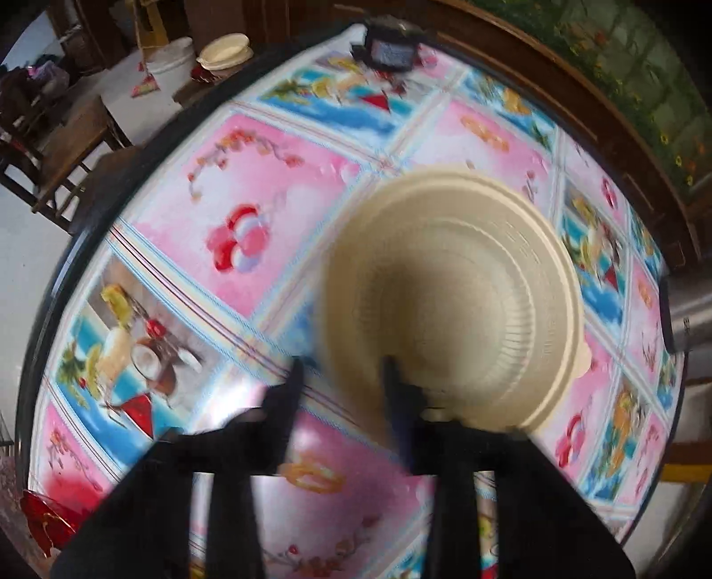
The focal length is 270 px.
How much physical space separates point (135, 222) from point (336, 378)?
17.7 cm

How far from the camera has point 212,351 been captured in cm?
13.7

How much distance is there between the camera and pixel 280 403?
0.086 metres

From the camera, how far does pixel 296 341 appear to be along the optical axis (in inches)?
5.59

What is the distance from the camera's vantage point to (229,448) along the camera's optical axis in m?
0.065

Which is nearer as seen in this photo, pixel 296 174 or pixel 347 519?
pixel 347 519

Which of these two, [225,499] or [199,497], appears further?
[199,497]

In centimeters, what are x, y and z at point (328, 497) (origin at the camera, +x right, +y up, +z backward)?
(-0.8, -11.4, -12.1)

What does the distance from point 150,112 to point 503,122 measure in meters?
1.891

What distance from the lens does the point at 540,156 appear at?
0.649ft

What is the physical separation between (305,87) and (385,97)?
7.2 centimetres

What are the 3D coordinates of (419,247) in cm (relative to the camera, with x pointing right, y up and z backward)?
(4.4, 2.6, -15.2)

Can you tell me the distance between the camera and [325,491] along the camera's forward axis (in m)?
0.122

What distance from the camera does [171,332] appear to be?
0.451ft

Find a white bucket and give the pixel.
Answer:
(171, 66)

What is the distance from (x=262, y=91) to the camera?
19.1cm

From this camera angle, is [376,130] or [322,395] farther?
[376,130]

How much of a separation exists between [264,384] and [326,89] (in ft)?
0.775
